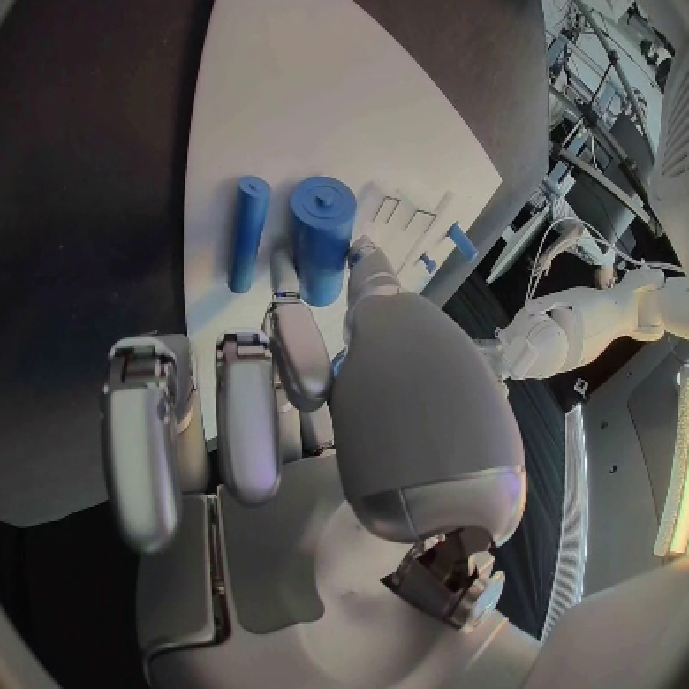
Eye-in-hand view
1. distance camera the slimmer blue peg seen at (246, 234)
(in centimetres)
Maybe 9.4 centimetres.
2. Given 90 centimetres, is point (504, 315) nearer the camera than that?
no
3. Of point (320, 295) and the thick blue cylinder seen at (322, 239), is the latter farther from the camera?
no
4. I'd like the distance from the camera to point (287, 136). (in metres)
It's roughly 0.086 metres from the lens.
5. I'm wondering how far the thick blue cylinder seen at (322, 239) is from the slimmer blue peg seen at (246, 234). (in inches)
I get 1.3 inches.
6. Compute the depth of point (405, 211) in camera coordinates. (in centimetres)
Maybe 15.7 centimetres.
